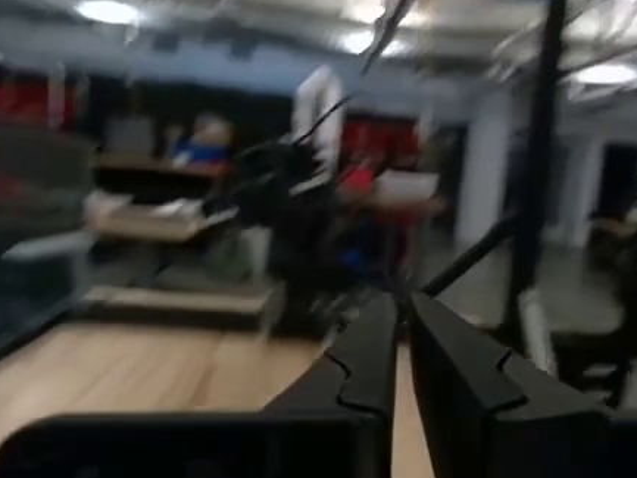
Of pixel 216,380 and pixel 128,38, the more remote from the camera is pixel 128,38.
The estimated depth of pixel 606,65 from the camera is 4.5 metres.
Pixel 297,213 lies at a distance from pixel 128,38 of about 4.6 metres.
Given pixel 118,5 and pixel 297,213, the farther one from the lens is pixel 118,5.
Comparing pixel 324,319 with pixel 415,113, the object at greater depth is pixel 415,113.
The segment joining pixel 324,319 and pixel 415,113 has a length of 4.2 metres.
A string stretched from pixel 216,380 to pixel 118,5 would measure 4.8 metres.
